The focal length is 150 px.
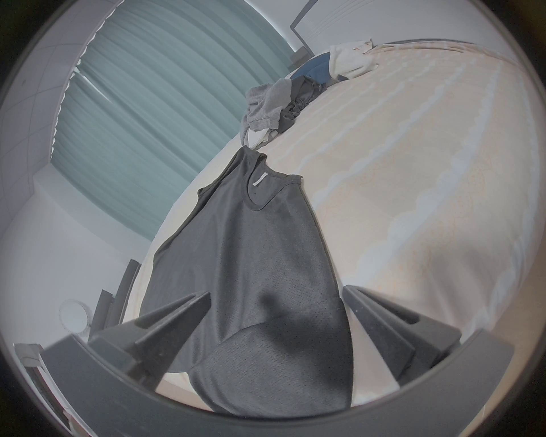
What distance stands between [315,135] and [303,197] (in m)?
0.15

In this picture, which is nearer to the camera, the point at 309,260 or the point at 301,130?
the point at 309,260

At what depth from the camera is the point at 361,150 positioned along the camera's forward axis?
0.14 meters

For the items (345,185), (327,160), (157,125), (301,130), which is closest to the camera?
(345,185)

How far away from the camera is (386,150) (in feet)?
0.38

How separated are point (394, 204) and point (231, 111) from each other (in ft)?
5.44

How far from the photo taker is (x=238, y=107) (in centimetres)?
124.3

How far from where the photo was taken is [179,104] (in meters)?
1.08

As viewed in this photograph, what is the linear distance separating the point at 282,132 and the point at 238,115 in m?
1.31

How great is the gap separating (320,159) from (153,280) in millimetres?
578

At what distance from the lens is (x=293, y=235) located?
130 millimetres

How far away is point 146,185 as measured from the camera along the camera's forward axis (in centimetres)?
153.1

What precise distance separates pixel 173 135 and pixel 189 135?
0.635 ft

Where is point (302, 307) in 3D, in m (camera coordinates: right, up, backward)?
(0.020, -0.059, -0.088)

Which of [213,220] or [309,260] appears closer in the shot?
[309,260]

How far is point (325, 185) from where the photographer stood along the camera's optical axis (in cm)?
14.5

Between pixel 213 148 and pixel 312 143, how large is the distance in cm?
157.3

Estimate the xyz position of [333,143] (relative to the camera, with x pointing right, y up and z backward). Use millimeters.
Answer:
(83, 102, -180)

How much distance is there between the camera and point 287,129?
342mm

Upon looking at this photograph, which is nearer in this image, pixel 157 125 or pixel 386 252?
pixel 386 252

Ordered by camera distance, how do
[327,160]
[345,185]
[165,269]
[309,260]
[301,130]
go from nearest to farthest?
1. [309,260]
2. [345,185]
3. [327,160]
4. [301,130]
5. [165,269]

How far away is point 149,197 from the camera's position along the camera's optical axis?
164.4cm

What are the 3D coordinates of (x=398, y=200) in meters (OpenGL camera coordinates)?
(0.091, 0.013, -0.086)
